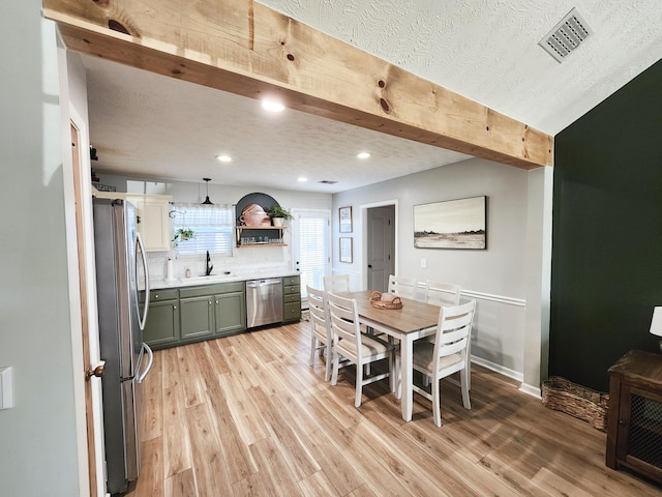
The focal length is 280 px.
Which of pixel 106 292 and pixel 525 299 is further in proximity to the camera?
pixel 525 299

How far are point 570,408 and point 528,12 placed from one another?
2806mm

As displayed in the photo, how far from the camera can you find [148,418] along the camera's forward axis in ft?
7.55

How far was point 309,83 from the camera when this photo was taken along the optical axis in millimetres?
1223

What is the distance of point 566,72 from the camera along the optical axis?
185 centimetres

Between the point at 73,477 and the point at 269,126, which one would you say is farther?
the point at 269,126

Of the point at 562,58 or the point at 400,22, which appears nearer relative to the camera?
the point at 400,22

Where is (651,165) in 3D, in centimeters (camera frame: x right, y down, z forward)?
(232, -60, 200)

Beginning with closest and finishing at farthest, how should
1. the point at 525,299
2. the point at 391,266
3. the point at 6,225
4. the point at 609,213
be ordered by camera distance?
the point at 6,225, the point at 609,213, the point at 525,299, the point at 391,266

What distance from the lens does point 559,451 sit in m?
1.90

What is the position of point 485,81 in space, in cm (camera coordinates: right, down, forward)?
(97, -105, 174)

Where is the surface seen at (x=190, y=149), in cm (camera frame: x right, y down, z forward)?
(-139, -98, 274)

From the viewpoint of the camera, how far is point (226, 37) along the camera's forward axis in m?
1.04

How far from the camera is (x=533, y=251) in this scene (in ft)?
8.36

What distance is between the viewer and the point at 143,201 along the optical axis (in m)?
3.71

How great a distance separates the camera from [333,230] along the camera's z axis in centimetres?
580

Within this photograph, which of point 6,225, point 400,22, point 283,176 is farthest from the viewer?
point 283,176

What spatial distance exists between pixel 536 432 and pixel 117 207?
3.23 meters

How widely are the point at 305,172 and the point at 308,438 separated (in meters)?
3.01

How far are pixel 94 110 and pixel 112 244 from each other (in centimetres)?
108

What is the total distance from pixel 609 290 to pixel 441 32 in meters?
2.35

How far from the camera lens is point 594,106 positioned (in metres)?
2.26

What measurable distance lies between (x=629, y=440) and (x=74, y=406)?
289 centimetres
